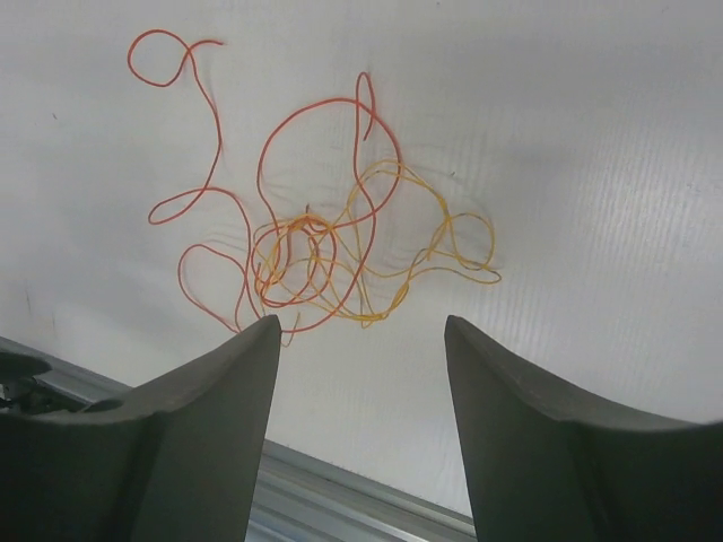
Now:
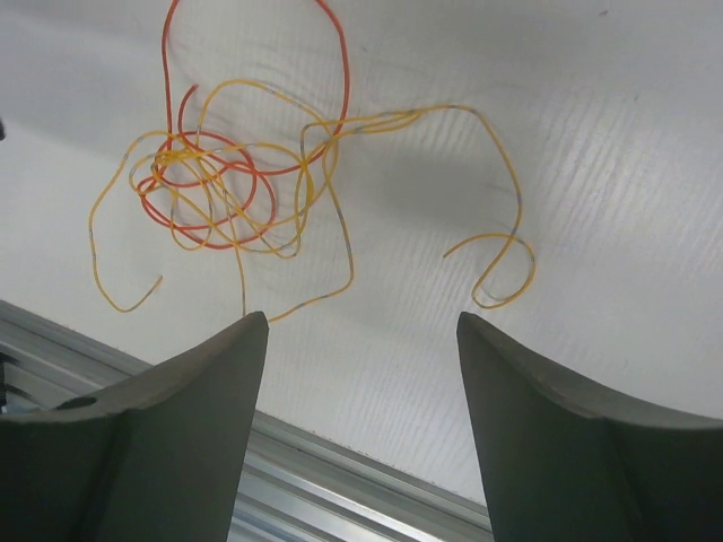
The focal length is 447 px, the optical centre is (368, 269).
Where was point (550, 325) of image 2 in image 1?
hidden
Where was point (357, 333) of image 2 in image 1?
[346, 386]
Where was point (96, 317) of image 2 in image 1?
hidden
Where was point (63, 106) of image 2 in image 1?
[150, 254]
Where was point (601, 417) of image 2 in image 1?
on the gripper
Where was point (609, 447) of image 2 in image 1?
on the gripper
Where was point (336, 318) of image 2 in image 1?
[331, 376]
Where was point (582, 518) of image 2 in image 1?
on the gripper
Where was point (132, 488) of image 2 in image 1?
on the gripper
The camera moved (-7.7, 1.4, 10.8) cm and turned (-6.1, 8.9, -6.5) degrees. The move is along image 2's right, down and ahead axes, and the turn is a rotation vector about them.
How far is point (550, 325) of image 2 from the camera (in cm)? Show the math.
In image 1: hidden, so can't triangulate
Estimated depth: about 22.7 cm
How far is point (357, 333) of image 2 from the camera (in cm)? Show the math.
In image 1: (346, 386)
Lens distortion: small
Without the rotation = (346, 386) rotated by (6.1, -8.9, 6.5) degrees = (266, 331)
Parallax in x = 266 - 357 = -91 px
Pixels from centre = 266 - 368 = -102 px
Depth = (focal length * move right - pixels from centre * move ahead) / parallax = (447 * (-7.7) - (-102) * 10.8) / (-91) = (-3441.9 - (-1101.6)) / (-91) = -2340.3 / (-91) = 25.7 cm
